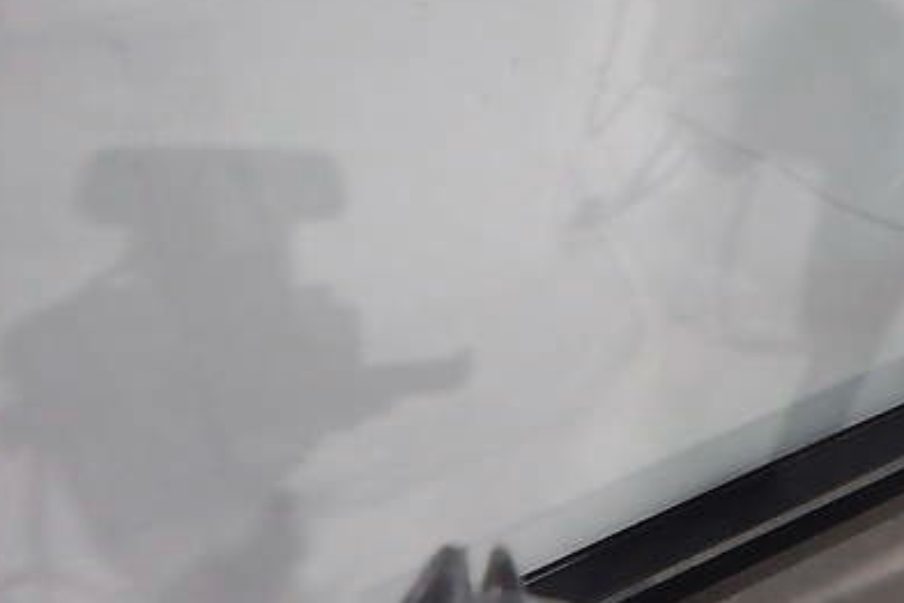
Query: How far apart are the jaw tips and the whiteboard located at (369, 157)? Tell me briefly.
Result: Straight-line range from the fingertips to the whiteboard: 26 centimeters.
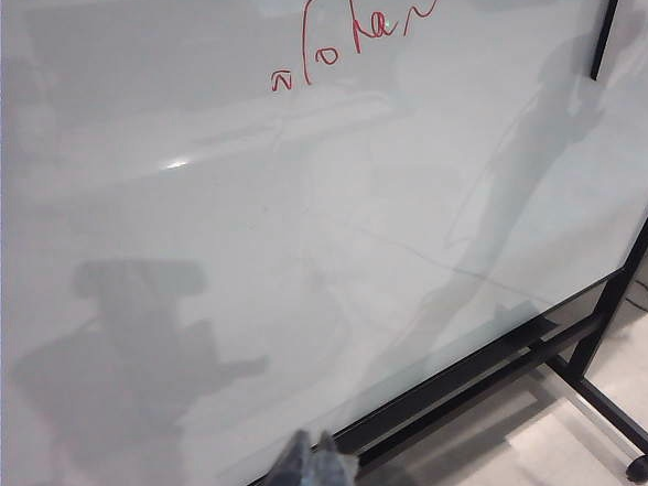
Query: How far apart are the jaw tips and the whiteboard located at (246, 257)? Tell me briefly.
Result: Straight-line range from the fingertips to the whiteboard: 28 centimeters.
